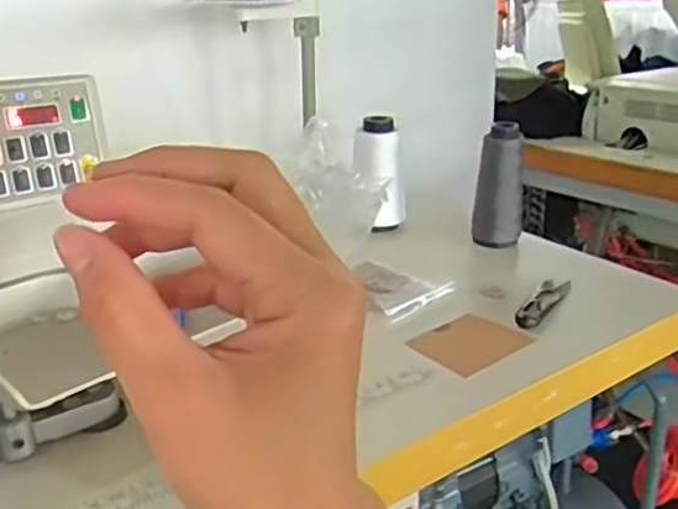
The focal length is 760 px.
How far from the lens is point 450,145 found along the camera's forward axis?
1087 mm

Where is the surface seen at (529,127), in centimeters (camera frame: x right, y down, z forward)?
(33.2, -22.1, 134.2)

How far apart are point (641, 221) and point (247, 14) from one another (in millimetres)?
726

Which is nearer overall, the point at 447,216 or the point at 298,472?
the point at 298,472

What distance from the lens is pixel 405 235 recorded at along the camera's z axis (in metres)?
0.775

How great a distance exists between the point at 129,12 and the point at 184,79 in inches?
3.99

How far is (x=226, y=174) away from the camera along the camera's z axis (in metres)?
0.230

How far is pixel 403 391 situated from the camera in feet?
1.643

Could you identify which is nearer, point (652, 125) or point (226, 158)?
point (226, 158)

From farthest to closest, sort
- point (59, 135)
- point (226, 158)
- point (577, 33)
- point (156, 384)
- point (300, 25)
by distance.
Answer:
1. point (577, 33)
2. point (300, 25)
3. point (59, 135)
4. point (226, 158)
5. point (156, 384)

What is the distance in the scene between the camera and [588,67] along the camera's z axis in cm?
152.1

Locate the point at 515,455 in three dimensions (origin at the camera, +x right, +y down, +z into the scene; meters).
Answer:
(0.219, 0.249, 0.952)

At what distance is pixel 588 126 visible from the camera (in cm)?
127.0

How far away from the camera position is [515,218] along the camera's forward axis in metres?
0.716

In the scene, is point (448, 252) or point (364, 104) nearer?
point (448, 252)

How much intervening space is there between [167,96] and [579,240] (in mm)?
818

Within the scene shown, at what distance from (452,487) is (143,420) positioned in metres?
0.751

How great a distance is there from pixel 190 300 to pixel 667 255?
112.7 cm

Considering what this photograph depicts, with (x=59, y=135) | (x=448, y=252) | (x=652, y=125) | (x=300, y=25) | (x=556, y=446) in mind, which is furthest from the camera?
(x=652, y=125)

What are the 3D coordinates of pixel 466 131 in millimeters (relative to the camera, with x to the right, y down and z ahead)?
(189, -182, 1137)

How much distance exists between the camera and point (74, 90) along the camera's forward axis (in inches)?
17.19

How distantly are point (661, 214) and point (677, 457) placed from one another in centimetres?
35.1

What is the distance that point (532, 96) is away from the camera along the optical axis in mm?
1302
